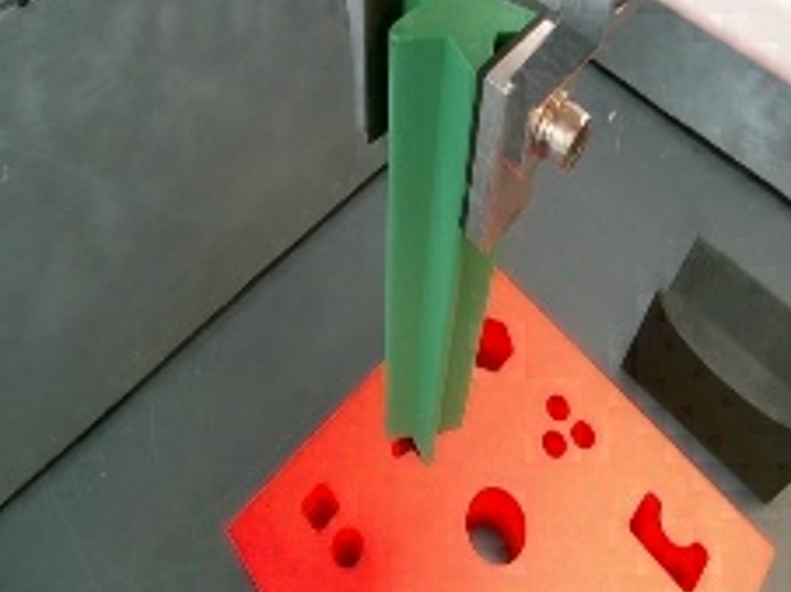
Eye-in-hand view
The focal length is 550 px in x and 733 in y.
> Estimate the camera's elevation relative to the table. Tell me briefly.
It's 37.2 centimeters up.
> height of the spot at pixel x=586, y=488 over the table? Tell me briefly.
It's 5.0 centimeters up.
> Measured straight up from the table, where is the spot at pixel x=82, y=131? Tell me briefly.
Its height is 10.9 centimeters.
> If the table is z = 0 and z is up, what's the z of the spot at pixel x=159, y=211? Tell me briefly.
It's 6.2 centimeters up.
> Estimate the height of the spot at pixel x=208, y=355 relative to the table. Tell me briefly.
Its height is 0.0 centimeters.
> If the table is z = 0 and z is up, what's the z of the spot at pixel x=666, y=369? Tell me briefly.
It's 2.9 centimeters up.
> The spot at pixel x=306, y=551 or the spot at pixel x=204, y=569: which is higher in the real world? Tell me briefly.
The spot at pixel x=306, y=551 is higher.
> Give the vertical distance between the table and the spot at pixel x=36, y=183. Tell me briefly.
It's 10.2 centimeters up.
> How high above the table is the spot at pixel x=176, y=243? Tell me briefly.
Its height is 4.5 centimeters.
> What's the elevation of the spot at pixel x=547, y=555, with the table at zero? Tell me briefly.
It's 5.0 centimeters up.
